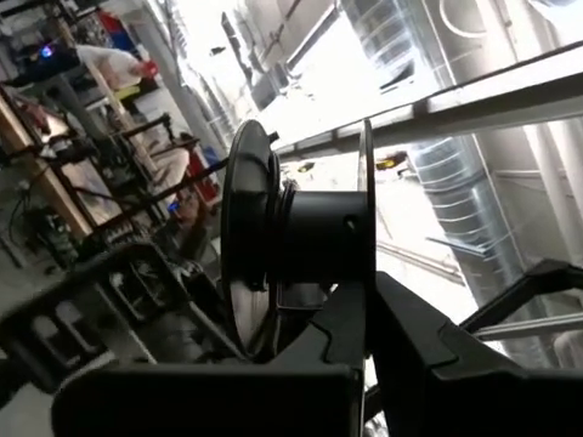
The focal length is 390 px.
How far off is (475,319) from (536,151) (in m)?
1.91

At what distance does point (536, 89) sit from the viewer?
120.6 centimetres

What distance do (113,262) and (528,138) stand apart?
253.3cm

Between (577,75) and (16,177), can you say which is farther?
(16,177)

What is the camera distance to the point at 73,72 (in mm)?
3946

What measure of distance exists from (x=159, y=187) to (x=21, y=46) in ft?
10.43

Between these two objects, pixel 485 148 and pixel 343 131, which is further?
pixel 343 131

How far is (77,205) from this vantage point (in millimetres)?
1955

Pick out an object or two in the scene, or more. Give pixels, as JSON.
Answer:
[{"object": "spool", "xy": [367, 262]}]

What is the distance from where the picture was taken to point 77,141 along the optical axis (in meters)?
2.19

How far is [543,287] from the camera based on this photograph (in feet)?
2.33

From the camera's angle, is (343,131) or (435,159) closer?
(435,159)

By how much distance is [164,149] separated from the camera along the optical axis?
3.52m

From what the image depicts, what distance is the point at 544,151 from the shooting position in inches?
84.42

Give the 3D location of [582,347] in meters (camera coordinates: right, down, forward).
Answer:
(1.706, 0.761, 2.141)

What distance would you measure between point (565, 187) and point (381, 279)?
2648mm

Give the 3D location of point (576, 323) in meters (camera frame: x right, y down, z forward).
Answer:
(0.465, 0.172, 0.598)

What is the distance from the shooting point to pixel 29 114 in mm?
1997
